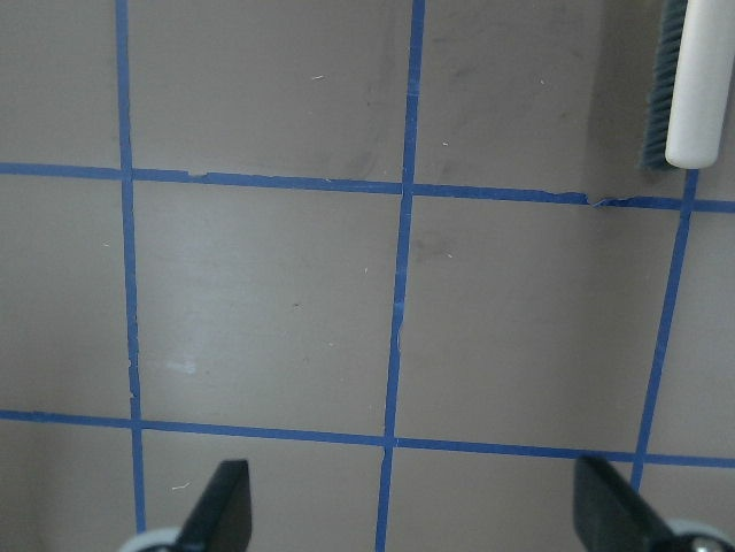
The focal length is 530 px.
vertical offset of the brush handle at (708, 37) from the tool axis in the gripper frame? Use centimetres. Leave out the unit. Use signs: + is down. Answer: -20.2
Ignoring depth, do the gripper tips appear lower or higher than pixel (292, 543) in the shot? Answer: higher
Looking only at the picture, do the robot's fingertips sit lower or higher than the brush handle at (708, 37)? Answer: lower
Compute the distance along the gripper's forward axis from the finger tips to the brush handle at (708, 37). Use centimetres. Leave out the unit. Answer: 23.3
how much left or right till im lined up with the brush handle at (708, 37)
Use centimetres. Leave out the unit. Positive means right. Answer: 22.2
